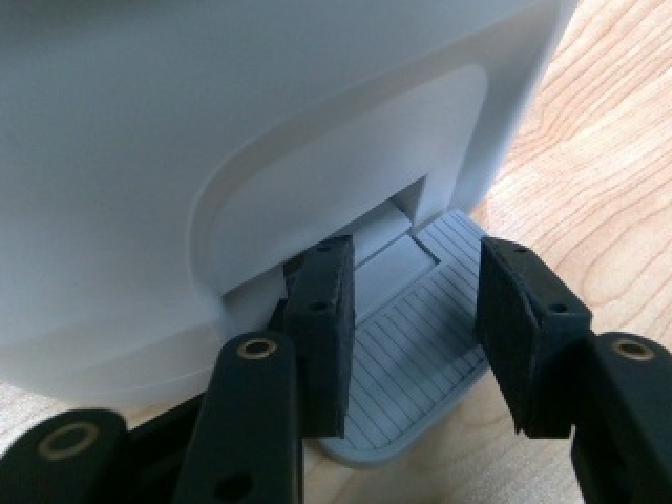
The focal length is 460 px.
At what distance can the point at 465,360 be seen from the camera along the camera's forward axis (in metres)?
0.095

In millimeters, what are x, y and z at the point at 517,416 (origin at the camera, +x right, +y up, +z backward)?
(31, -28, -76)

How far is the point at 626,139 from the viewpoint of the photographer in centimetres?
16.1

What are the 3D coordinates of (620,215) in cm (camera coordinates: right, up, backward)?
(9.3, 1.2, -14.1)

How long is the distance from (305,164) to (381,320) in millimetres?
47

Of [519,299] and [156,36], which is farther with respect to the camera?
[519,299]

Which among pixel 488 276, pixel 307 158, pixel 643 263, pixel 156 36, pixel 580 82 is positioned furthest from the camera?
pixel 580 82

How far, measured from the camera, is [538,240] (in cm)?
13.6

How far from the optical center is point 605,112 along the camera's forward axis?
0.555ft

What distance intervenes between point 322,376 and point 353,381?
0.78 inches

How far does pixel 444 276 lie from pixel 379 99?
0.056 m

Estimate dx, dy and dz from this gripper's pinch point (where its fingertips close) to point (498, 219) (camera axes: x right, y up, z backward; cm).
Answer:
(3.2, 1.8, -2.8)

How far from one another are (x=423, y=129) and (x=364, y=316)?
0.043 meters

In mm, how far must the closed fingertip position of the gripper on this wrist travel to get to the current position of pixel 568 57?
145

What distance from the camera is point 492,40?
0.067 metres

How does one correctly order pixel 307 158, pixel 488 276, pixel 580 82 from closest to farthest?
pixel 307 158 < pixel 488 276 < pixel 580 82

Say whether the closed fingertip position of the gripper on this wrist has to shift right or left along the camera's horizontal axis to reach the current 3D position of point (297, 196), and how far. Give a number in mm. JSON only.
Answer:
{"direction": "left", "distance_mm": 25}

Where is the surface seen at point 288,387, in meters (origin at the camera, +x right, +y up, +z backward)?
(-0.006, -0.018, -0.061)

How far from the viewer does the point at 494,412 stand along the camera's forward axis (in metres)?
0.104

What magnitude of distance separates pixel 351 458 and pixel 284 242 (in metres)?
0.043

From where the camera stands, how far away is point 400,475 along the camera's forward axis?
0.094 meters

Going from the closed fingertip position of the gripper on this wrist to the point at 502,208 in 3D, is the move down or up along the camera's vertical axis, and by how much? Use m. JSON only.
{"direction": "up", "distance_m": 0.021}

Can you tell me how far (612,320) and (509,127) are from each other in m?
0.065

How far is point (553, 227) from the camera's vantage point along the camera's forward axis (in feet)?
0.454

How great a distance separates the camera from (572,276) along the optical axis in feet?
0.422

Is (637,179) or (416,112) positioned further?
(637,179)
